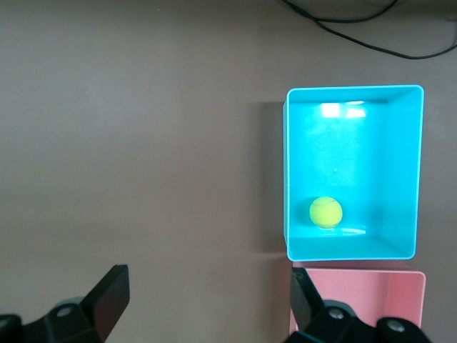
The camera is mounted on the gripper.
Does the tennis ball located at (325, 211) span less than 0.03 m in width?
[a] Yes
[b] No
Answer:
b
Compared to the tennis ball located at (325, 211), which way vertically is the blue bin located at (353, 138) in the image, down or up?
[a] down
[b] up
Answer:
b
